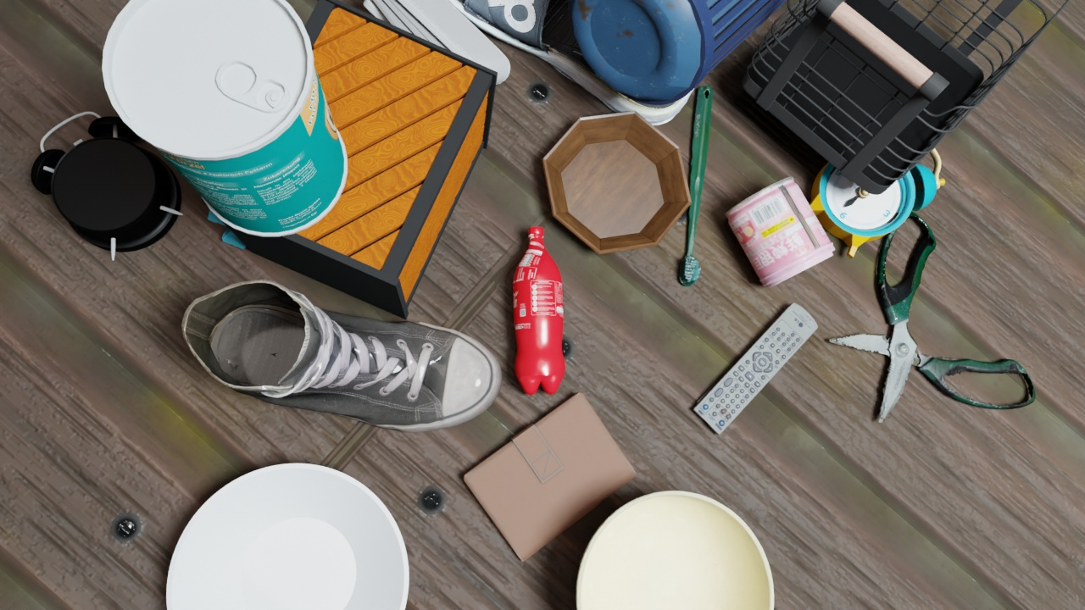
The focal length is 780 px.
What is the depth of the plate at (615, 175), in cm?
68.7
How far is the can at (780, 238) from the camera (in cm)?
67.5
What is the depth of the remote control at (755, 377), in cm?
67.9
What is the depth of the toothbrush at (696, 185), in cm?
70.2
